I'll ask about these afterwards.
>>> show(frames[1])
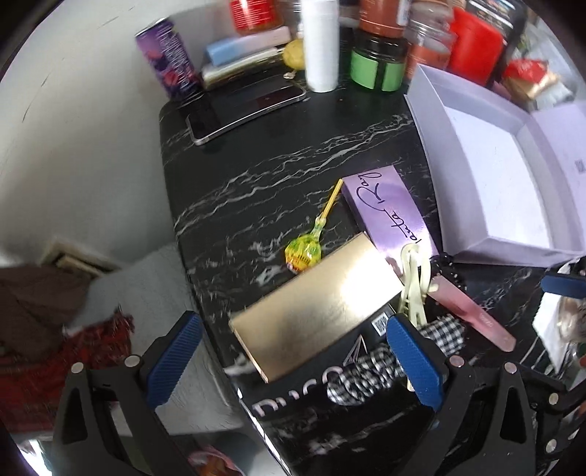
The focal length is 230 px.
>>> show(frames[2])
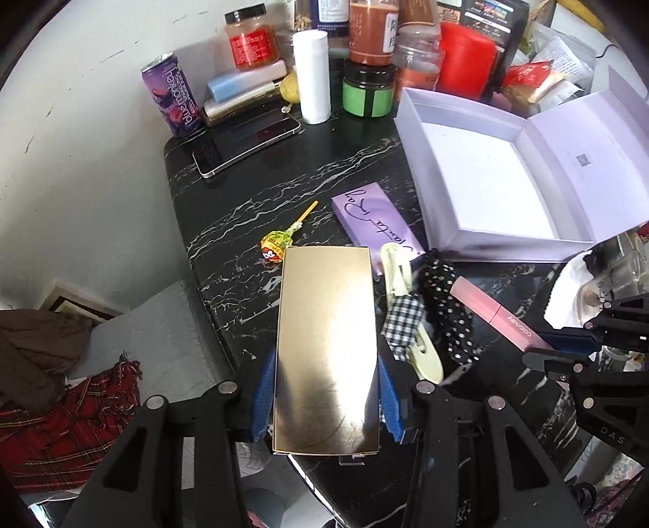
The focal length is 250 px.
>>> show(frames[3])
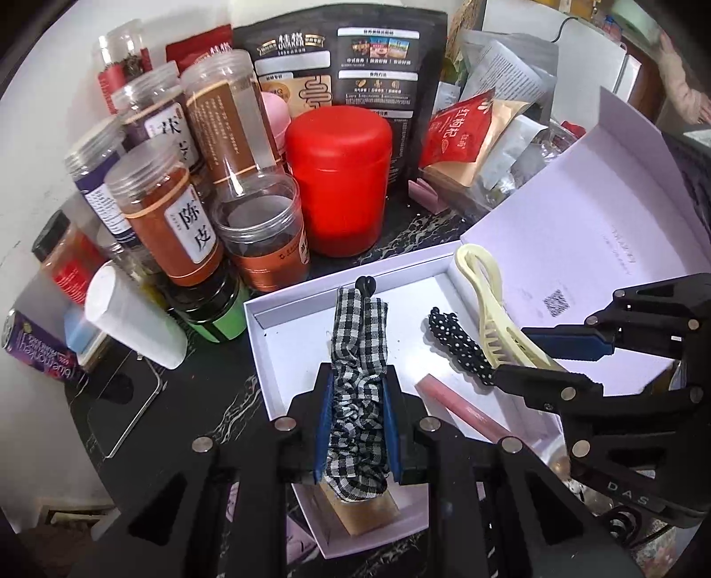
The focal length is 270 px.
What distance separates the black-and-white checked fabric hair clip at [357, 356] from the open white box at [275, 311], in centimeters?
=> 15.6
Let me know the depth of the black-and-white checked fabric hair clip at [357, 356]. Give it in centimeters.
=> 11.2
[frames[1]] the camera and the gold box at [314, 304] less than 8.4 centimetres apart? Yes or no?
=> No
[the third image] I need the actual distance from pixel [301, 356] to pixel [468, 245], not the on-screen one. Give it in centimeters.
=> 19.4
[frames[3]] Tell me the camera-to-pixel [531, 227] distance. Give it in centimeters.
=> 20.7
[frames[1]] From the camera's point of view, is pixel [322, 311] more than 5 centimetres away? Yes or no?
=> Yes
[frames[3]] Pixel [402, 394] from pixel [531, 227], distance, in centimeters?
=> 21.0
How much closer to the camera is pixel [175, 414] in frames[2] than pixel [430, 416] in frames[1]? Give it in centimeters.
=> 5.6
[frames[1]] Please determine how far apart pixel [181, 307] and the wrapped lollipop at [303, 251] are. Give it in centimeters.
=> 42.9
